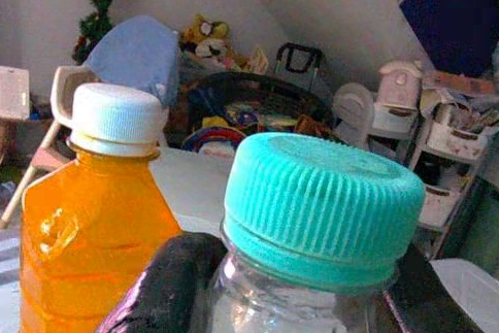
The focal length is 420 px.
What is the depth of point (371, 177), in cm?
6.2
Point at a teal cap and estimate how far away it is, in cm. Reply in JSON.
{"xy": [323, 212], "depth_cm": 6.0}
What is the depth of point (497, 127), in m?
1.325
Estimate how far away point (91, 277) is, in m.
0.133
